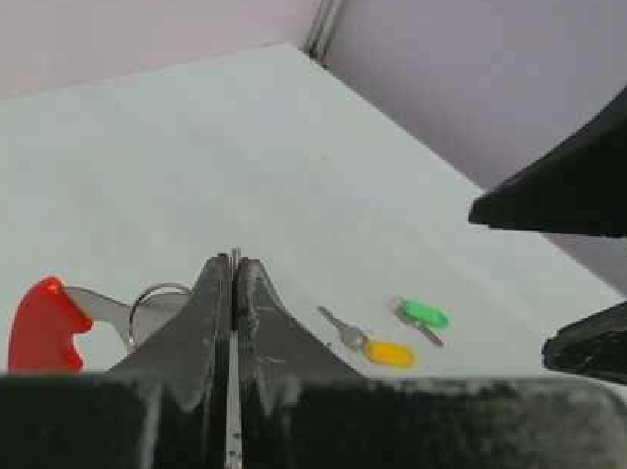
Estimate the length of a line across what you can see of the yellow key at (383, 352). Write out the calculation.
Actual size ≈ 4.9 cm
Edges: (363, 349), (415, 358)
Size in pixels = √((415 − 363)² + (358 − 349)²) = 53 px
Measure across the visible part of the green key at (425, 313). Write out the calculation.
Actual size ≈ 4.9 cm
Edges: (401, 303), (447, 323)
Size in pixels = √((447 − 401)² + (323 − 303)²) = 50 px
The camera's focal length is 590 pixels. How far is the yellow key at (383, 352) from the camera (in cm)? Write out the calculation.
Depth = focal length × actual size / size in pixels = 590 × 4.9 / 53 = 54.5 cm
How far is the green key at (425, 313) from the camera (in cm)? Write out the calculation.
Depth = focal length × actual size / size in pixels = 590 × 4.9 / 50 = 57.8 cm
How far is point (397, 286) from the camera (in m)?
0.600
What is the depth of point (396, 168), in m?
0.757
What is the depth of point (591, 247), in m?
0.743
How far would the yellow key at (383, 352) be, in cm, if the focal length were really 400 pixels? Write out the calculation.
Depth = focal length × actual size / size in pixels = 400 × 4.9 / 53 = 37.0 cm
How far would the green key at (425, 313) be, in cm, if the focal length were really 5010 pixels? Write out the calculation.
Depth = focal length × actual size / size in pixels = 5010 × 4.9 / 50 = 491.0 cm
